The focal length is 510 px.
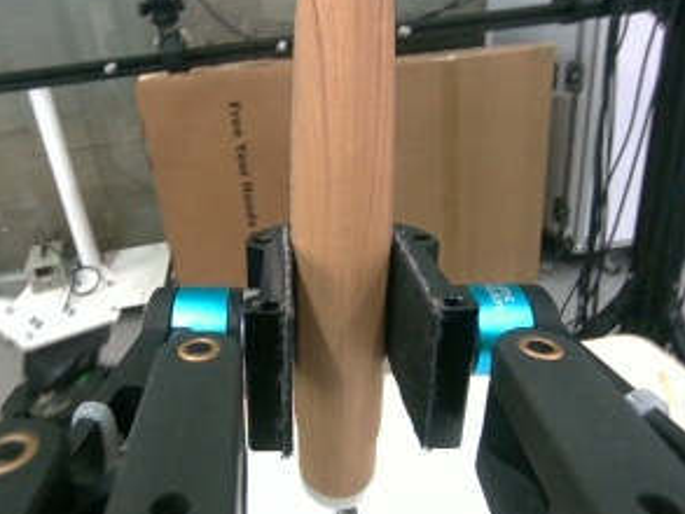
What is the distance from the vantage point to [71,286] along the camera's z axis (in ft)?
7.03

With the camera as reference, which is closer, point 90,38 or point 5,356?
point 5,356

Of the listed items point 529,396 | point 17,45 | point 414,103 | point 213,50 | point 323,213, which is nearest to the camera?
point 529,396

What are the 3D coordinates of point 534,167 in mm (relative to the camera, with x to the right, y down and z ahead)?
(683, -326, 1915)

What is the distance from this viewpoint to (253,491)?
1.463 ft

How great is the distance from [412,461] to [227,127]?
55.75 inches

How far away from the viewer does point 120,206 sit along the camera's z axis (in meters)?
2.39

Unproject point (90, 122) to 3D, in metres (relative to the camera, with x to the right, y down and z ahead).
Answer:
(-1.159, -0.619, 2.205)

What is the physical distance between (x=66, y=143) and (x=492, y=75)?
1831mm

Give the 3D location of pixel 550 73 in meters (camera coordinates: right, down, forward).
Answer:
(0.693, -0.620, 1.785)

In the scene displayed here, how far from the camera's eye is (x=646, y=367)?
59.1cm

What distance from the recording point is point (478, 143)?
1819 mm

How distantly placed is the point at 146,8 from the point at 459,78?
3.660 feet

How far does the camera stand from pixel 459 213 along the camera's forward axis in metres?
1.91

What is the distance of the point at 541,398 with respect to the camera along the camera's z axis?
0.06 metres

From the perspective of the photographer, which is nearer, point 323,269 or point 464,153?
point 323,269

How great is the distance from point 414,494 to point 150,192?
88.83 inches

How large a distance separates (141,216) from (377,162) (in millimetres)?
2553

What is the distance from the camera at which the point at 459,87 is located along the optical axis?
1.72 metres

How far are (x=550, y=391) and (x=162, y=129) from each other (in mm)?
1729

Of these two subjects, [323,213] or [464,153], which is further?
[464,153]

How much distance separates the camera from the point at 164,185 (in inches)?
66.90

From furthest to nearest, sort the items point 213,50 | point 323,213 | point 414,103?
1. point 414,103
2. point 213,50
3. point 323,213
